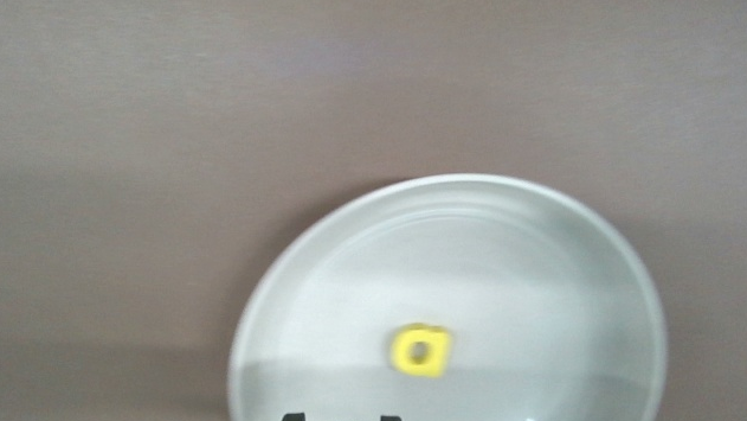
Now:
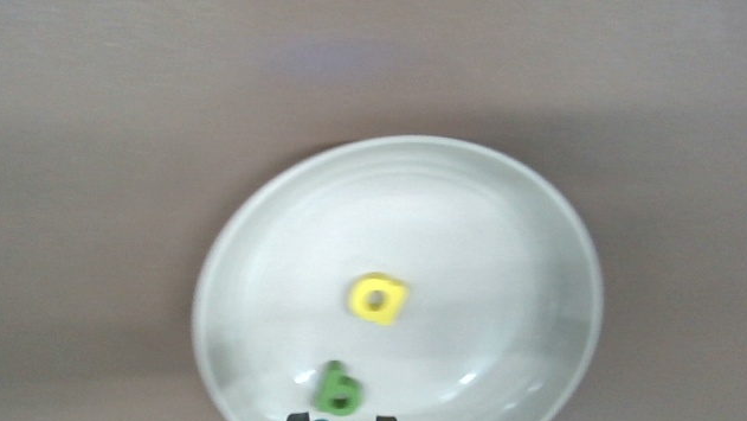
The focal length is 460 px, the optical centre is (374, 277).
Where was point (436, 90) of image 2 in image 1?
[505, 139]
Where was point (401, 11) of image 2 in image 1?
[480, 60]
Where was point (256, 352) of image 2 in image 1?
[287, 396]
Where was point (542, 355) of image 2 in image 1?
out of view
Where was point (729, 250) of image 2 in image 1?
out of view
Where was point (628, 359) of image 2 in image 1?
out of view
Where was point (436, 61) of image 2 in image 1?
[508, 111]
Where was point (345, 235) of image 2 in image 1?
[398, 276]
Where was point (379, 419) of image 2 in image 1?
on the gripper
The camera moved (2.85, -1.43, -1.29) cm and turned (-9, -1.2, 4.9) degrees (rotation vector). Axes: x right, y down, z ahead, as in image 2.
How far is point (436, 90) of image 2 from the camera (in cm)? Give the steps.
In image 1: (505, 139)
Lens distortion: small
Corrected for the turn = (505, 139) rotated by (9, 1.2, -4.9) degrees = (508, 42)
Shift in x = 508 − 436 = 72 px
Pixels from centre = 508 − 374 = 134 px
Depth = (focal length × move right − pixels from centre × move ahead) ÷ shift = (460 × 2.85 − 134 × (-1.29)) ÷ 72 = (1311 − (-172.86)) ÷ 72 = 1483.86 ÷ 72 = 20.6 cm
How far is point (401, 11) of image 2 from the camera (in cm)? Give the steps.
In image 1: (480, 60)
Lens distortion: small
Corrected for the turn = (480, 60) rotated by (9, 1.2, -4.9) degrees = (477, -48)
Shift in x = 477 − 401 = 76 px
Pixels from centre = 477 − 374 = 103 px
Depth = (focal length × move right − pixels from centre × move ahead) ÷ shift = (460 × 2.85 − 103 × (-1.29)) ÷ 76 = (1311 − (-132.87)) ÷ 76 = 1443.87 ÷ 76 = 19.0 cm
